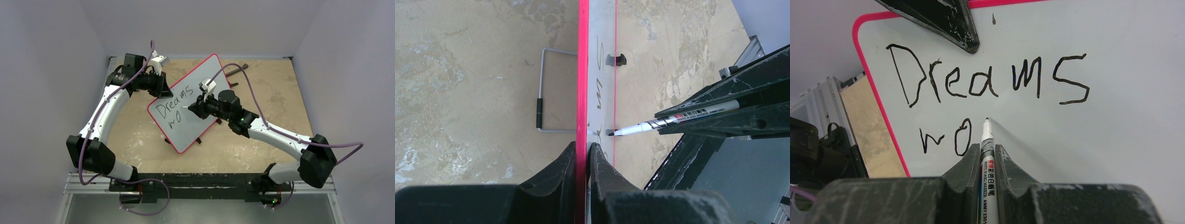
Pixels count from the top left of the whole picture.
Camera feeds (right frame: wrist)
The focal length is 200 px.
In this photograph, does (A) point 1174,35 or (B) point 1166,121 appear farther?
(B) point 1166,121

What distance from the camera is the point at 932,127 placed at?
0.743ft

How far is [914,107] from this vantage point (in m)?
0.218

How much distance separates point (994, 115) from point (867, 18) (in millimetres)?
146

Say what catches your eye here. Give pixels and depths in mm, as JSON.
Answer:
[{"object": "marker", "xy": [986, 140], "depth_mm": 154}]

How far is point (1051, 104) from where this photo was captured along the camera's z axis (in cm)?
18.0

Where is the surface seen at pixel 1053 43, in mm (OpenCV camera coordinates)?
(48, -55, 156)

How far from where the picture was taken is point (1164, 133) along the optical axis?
0.169 m

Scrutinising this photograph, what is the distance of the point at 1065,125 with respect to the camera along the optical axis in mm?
186

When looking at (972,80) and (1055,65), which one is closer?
(1055,65)

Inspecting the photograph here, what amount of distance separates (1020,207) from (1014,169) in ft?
0.161

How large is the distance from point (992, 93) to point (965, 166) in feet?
0.336

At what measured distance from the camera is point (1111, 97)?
165 mm

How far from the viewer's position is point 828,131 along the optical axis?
46.0 cm

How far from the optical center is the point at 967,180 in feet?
0.267

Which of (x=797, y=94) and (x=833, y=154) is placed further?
(x=797, y=94)

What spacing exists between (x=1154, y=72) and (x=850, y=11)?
0.624 meters

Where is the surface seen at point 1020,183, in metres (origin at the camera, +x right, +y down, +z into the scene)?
(0.011, 0.026, 0.076)
